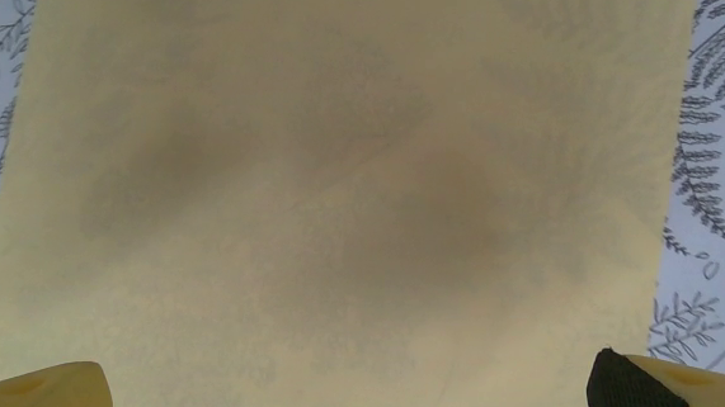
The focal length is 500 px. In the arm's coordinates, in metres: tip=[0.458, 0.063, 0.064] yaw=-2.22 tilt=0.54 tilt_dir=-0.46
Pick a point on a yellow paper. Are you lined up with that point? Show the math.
Yellow paper: at (337, 187)
Going straight down, the gripper lands at: (371, 334)
Offset right in the image ~ -0.009 m
Offset up in the image ~ 0.042 m
Image right, in the arm's axes = (cos(yaw), sin(yaw)) = (cos(-2.22), sin(-2.22)) = (-0.605, -0.797)
Image up, in the arm's axes = (-sin(yaw), cos(yaw)) = (0.797, -0.605)
Move = offset right * image right + offset up * image up = -0.009 * (-0.605, -0.797) + 0.042 * (0.797, -0.605) = (0.039, -0.018) m
Goal = tip + move = (0.458, 0.063) + (0.039, -0.018) = (0.497, 0.045) m
Distance to move = sqrt(0.039**2 + (-0.018)**2) = 0.043 m
Lined up (within 0.02 m)? 0.043 >= 0.02, so no
